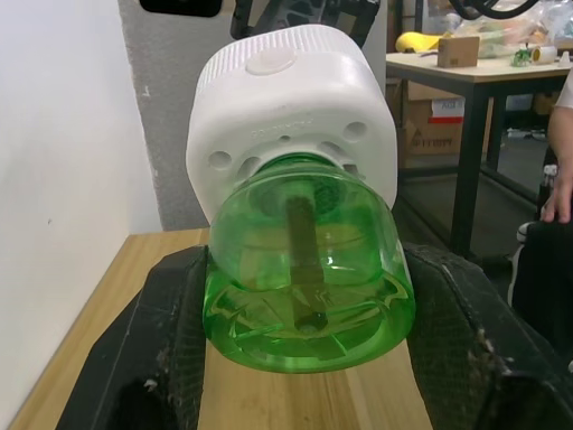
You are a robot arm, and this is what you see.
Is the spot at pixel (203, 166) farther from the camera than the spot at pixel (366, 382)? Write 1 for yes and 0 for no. 0
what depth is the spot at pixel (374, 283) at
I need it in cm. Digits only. 8.0
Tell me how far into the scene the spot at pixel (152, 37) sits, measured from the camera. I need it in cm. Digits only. 61.4
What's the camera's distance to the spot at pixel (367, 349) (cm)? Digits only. 9.1
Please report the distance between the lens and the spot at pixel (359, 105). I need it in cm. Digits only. 10.0
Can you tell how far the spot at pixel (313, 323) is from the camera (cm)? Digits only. 8.6
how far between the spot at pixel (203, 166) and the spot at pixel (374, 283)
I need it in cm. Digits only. 5.2
